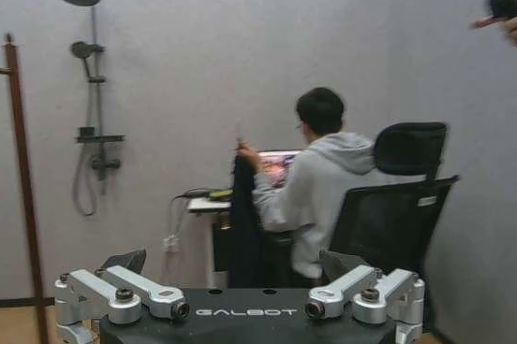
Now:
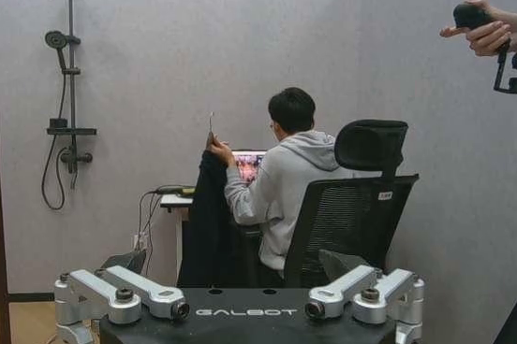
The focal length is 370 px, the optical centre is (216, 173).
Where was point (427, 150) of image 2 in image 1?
[466, 147]
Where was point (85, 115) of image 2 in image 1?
[112, 122]
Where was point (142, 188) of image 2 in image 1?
[171, 192]
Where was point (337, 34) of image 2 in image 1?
[365, 26]
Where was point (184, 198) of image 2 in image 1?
[212, 202]
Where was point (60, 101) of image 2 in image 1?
[87, 109]
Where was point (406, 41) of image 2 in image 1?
[440, 31]
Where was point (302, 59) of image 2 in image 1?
[329, 54]
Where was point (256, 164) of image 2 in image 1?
[284, 166]
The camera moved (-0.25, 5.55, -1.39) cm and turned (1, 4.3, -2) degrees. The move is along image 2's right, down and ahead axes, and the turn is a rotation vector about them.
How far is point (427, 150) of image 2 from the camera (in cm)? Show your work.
Match in image 1: (466, 147)
Lens distortion: small
Corrected for the turn = (466, 147) rotated by (-1, -4.3, 2) degrees = (428, 162)
Shift in y = 162 − 150 = 12 px
Pixels from centre = 162 − 173 = -11 px
Depth = (focal length × move down − pixels from centre × move ahead) / shift = (370 × 5.55 − (-11) × (-1.39)) / 12 = (2053.5 − 15.29) / 12 = 2038.21 / 12 = 169.9 cm
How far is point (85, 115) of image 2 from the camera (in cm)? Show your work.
Match in image 1: (112, 122)
Lens distortion: small
Corrected for the turn = (112, 122) rotated by (-1, -4.3, 2) degrees = (83, 123)
Shift in y = 123 − 115 = 8 px, too small to triangulate
Depth by eye ≈ 228.9 cm
